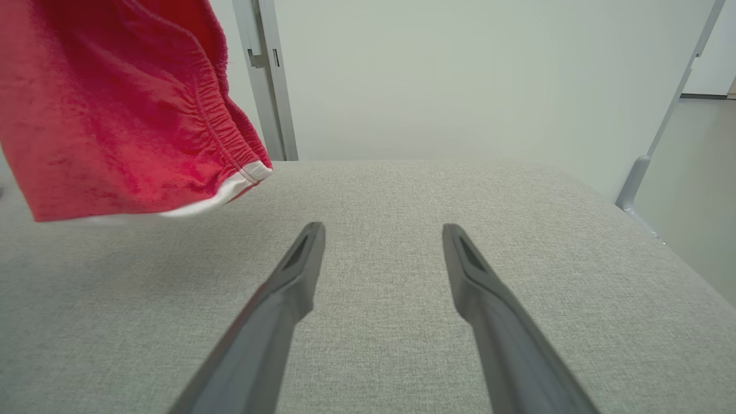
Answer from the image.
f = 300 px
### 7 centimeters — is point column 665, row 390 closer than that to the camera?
no

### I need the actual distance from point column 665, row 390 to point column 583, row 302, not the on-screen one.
6.9 centimeters

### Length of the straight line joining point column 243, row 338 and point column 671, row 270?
36.0 centimeters

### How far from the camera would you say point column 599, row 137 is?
74.2 centimeters

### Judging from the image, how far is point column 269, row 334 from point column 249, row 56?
72.6 centimeters

